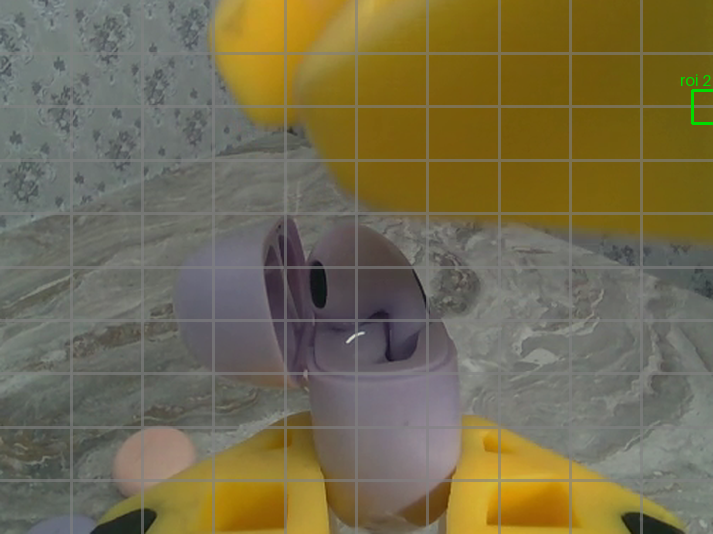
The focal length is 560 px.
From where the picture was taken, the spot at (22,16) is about 52.5 centimetres away.
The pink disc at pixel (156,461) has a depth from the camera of 35.2 centimetres.
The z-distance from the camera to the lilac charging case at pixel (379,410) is 6.6 centimetres.
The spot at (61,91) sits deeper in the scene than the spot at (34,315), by 11.0 centimetres.
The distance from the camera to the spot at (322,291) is 8.1 centimetres.
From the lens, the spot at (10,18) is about 51.7 centimetres away.
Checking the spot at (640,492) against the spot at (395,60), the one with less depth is the spot at (395,60).
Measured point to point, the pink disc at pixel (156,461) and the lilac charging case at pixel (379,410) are 32.9 centimetres apart.
